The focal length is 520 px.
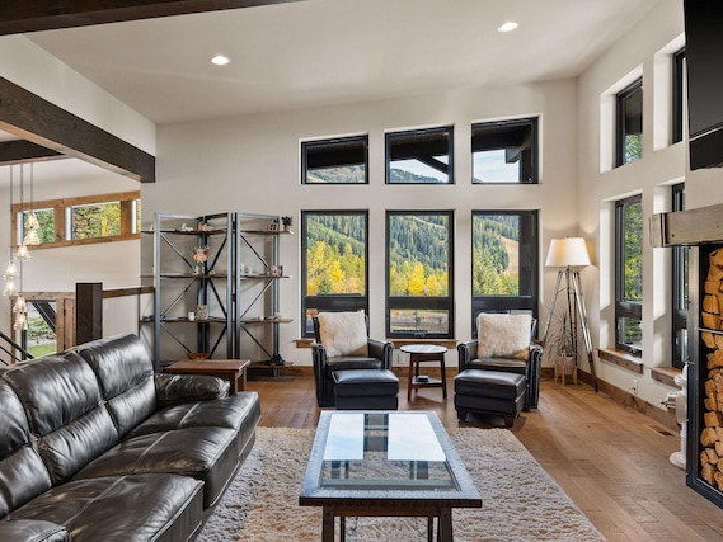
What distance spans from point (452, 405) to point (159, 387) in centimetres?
282

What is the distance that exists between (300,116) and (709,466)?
5454mm

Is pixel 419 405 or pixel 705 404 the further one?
pixel 419 405

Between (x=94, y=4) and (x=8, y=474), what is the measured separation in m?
2.47

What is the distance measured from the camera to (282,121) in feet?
21.6

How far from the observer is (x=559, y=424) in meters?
4.51

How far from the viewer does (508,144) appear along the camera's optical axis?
6.75m

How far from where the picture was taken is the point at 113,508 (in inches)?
75.9

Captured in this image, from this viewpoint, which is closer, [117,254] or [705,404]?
[705,404]

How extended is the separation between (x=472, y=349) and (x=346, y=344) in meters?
1.26

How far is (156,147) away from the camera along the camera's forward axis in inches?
260

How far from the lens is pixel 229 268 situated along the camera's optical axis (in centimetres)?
613

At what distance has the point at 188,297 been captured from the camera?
6665 millimetres

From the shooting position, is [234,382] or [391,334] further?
[391,334]

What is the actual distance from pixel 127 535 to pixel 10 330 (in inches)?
347

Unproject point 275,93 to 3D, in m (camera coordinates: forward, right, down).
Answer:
(5.80, -0.96, -1.97)

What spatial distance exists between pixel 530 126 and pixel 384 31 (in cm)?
301

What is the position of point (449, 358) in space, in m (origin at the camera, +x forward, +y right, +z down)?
(6.63, 1.11, 1.11)

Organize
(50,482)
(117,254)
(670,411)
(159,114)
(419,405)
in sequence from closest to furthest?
(50,482), (670,411), (419,405), (159,114), (117,254)

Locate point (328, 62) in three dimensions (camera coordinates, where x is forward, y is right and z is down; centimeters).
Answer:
(503, -32, -201)

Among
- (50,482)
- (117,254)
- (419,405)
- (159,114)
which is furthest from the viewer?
(117,254)

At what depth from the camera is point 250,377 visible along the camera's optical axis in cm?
644

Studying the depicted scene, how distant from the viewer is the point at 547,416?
15.6 feet
